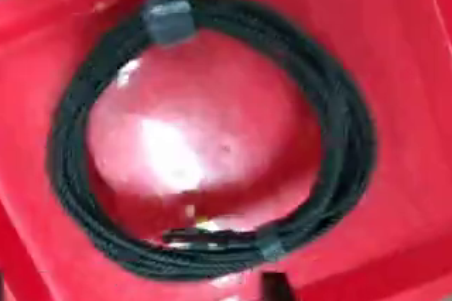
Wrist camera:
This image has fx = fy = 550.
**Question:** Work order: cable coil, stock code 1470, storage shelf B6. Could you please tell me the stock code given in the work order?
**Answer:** The stock code given in the work order is 1470.

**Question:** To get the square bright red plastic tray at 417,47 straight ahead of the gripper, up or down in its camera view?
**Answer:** up

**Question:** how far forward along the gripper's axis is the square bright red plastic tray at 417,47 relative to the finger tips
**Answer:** 17.8 cm

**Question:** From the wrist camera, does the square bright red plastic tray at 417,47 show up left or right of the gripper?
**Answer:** right

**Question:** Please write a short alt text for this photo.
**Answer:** Coiled black cable on a shiny red surface

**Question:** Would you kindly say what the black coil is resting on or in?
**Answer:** In a red tray

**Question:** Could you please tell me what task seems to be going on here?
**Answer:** A camera-equipped gripper or robot seems to be handling or inspecting a coiled item.

